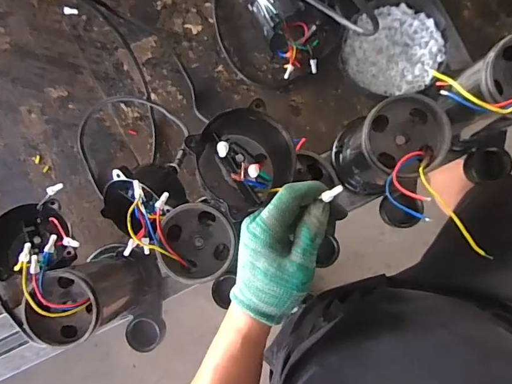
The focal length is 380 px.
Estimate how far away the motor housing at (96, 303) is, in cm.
53.2
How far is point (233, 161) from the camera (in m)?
0.366
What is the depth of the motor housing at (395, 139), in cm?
49.8
